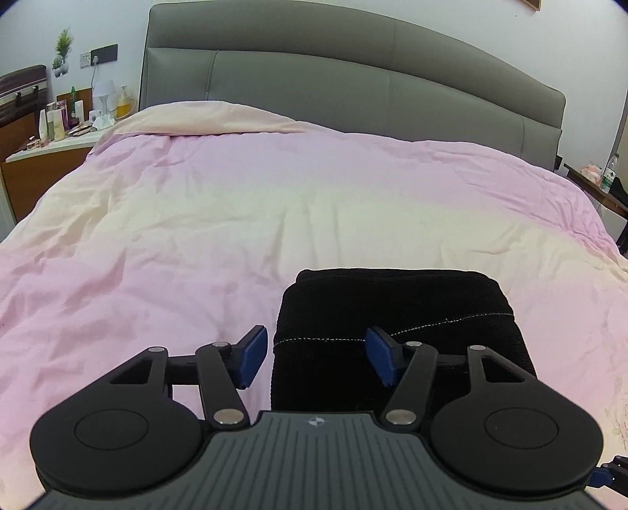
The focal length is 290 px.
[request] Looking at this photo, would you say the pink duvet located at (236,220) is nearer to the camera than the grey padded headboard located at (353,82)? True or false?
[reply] True
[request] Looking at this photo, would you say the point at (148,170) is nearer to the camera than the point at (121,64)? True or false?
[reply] True
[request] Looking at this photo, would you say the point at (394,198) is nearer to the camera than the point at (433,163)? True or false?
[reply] True
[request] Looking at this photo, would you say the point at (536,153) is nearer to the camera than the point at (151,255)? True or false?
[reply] False
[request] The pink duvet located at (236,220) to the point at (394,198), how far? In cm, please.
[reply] About 29.4 cm
